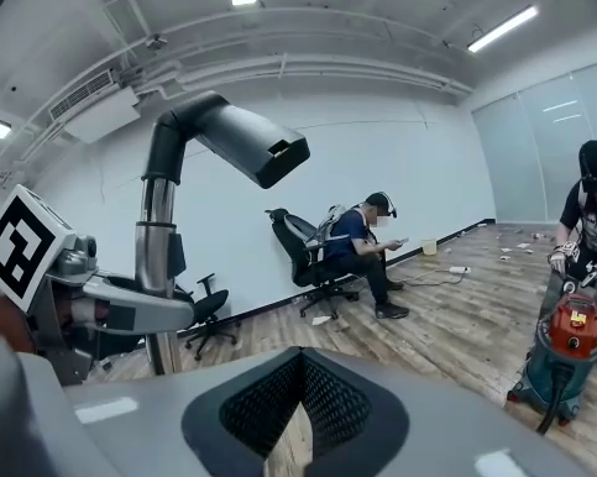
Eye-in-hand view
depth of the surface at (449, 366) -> 0.72 meters.
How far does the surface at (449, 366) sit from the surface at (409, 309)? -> 0.68 meters.
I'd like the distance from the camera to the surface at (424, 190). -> 2.60 meters.
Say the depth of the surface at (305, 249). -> 1.63 meters.
